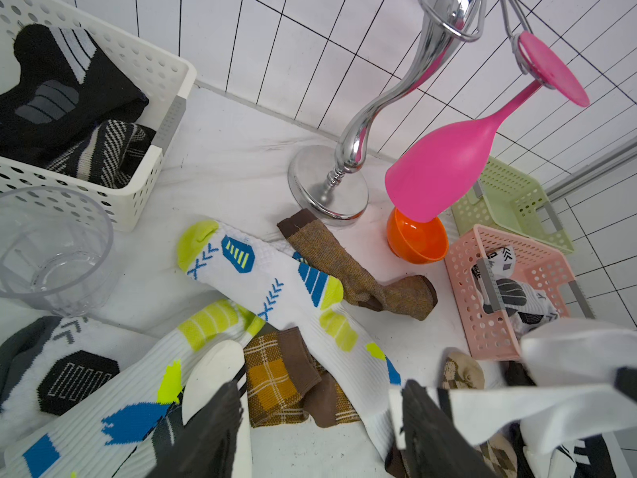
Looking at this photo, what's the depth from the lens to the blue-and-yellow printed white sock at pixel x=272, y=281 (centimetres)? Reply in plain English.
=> The estimated depth of the blue-and-yellow printed white sock at pixel x=272, y=281 from the camera is 31.6 cm.
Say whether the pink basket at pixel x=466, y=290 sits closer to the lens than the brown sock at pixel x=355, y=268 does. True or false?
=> false
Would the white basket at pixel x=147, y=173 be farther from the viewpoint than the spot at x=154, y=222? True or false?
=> false
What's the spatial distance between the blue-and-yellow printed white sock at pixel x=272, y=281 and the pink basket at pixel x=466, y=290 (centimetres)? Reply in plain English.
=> Taking depth into account, the blue-and-yellow printed white sock at pixel x=272, y=281 and the pink basket at pixel x=466, y=290 are 34.7 cm apart.
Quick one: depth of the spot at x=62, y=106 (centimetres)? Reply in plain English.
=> The camera sees the spot at x=62, y=106 at a depth of 27.4 cm.
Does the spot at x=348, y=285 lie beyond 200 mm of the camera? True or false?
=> true
